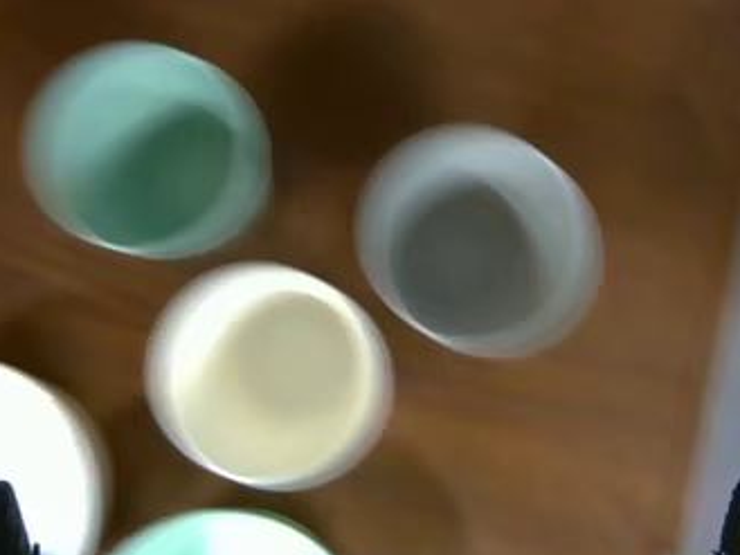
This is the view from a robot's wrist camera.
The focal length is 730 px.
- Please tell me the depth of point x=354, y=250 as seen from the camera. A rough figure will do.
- 34 centimetres
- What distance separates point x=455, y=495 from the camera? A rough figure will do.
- 34 centimetres
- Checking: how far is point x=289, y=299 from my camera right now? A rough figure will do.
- 32 centimetres
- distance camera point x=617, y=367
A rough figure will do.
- 34 centimetres
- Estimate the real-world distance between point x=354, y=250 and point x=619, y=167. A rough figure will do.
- 13 centimetres
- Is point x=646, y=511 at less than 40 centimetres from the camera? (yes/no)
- Yes
